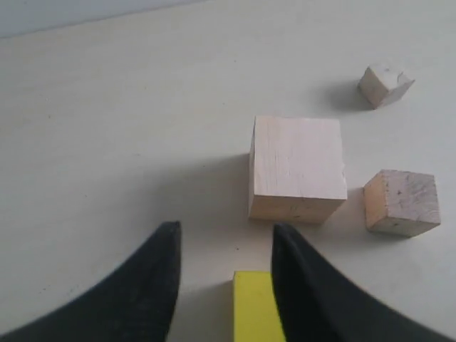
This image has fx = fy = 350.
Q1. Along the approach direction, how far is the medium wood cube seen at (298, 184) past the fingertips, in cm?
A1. approx. 16.9cm

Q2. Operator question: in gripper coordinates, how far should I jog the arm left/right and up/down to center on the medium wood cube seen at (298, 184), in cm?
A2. 5.9cm right, 5.6cm down

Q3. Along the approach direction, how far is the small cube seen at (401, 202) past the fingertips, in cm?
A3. approx. 18.6cm

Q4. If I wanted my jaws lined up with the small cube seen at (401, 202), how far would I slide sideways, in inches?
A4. 6.2in right

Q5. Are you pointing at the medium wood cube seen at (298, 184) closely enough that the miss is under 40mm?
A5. no

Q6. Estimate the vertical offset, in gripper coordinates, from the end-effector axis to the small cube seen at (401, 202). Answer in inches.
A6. 3.2in down

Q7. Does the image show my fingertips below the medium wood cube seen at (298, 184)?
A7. yes

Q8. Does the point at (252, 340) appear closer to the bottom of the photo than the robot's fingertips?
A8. yes

